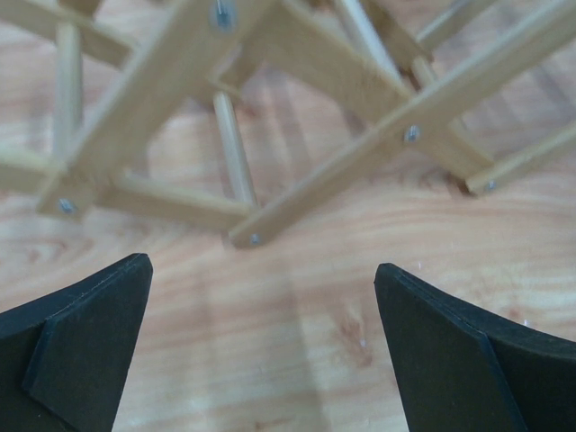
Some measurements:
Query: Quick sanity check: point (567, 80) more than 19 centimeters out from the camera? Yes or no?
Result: yes
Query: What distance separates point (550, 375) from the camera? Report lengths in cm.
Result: about 6.1 centimeters
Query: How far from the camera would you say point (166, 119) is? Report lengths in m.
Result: about 0.130 meters
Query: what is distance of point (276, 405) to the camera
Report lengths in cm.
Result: about 19.9 centimeters
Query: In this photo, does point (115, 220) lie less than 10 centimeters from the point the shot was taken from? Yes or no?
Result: no
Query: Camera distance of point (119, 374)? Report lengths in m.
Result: about 0.117 meters
